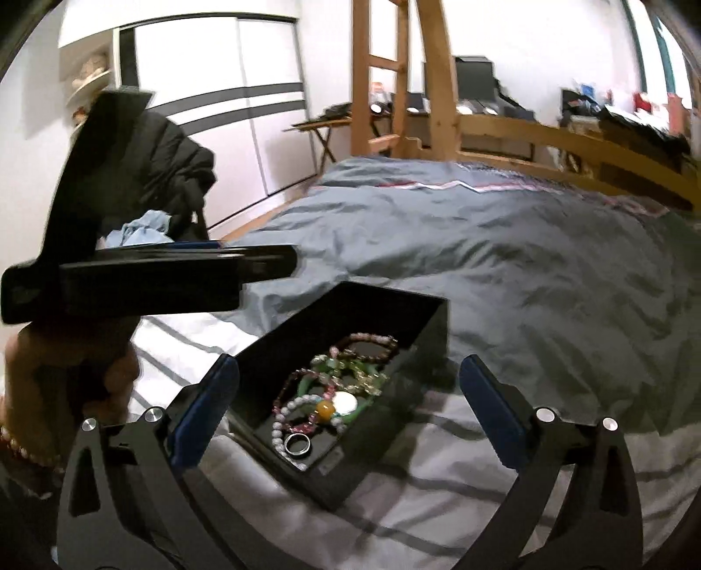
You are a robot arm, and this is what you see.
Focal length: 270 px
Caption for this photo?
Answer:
An open box of beaded jewellery sits on a bed in front of a gripper.
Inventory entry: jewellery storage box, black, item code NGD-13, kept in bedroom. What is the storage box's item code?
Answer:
The storage box's item code is NGD-13.
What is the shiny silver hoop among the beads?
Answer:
A ring
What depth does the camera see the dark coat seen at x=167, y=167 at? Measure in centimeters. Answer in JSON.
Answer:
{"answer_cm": 93.9}
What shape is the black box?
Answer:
Rectangular, with an open top
